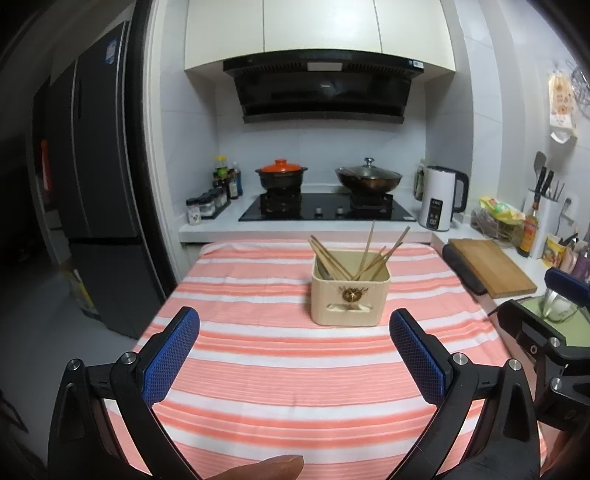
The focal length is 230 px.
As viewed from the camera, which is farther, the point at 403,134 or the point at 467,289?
the point at 403,134

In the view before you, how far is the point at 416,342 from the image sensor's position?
79 millimetres

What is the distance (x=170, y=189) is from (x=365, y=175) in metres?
0.814

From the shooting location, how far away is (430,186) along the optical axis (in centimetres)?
73.3

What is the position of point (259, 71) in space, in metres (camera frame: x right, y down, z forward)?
(-0.153, -0.794, 0.818)

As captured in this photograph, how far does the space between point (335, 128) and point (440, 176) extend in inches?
27.35

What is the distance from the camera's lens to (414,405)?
27.7cm

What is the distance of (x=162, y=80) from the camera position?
61.2 cm

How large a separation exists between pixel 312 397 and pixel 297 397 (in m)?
0.026

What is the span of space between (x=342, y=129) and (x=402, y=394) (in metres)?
1.256

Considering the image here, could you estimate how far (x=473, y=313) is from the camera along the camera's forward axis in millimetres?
429

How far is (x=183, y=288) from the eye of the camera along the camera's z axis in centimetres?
61.1

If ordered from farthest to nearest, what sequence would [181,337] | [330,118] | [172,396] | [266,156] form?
[266,156], [330,118], [172,396], [181,337]

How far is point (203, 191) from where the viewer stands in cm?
108.6

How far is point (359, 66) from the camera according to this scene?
75.8 cm

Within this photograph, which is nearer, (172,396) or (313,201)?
(172,396)

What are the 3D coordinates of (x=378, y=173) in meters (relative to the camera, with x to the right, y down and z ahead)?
(0.373, -0.308, 0.917)
